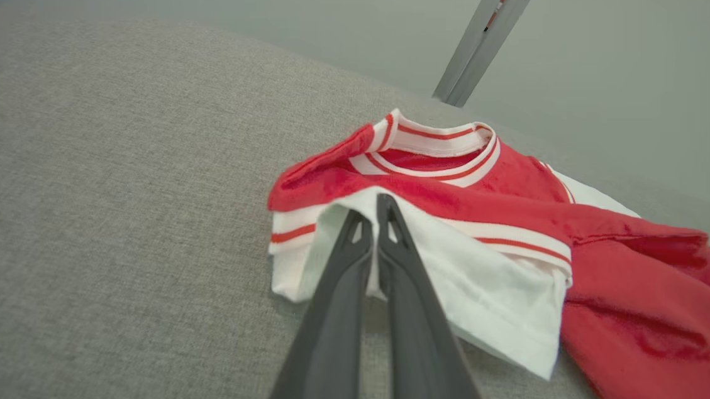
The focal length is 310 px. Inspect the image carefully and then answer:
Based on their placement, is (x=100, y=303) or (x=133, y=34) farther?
(x=133, y=34)

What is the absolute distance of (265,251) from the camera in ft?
0.495

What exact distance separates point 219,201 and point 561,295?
0.174 m

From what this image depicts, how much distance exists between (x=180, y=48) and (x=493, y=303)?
0.297m

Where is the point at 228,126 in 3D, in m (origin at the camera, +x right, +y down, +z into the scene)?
(-0.083, -0.048, 0.201)

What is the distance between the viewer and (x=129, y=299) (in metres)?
0.123

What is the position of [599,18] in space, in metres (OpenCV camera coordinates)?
(0.439, -0.325, 0.503)

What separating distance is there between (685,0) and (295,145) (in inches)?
28.91

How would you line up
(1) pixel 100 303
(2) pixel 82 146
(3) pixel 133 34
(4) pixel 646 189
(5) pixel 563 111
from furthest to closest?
1. (5) pixel 563 111
2. (4) pixel 646 189
3. (3) pixel 133 34
4. (2) pixel 82 146
5. (1) pixel 100 303

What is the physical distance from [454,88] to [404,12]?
0.185 m

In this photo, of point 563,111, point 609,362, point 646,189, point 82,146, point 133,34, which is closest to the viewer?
point 609,362

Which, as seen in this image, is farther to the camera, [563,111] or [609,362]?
[563,111]

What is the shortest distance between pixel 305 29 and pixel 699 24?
0.729 metres

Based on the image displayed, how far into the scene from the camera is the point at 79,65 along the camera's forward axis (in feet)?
0.672

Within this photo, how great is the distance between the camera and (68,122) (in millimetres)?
170

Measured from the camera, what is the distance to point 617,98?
1.968ft

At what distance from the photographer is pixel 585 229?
0.554 feet

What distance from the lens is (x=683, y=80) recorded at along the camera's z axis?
0.555m

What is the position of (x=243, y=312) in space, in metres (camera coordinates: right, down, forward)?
(-0.047, 0.047, 0.131)

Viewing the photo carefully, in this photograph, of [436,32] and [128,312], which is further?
[436,32]

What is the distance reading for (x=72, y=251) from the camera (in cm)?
12.8

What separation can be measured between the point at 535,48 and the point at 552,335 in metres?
0.607

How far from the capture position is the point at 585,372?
14.4 cm
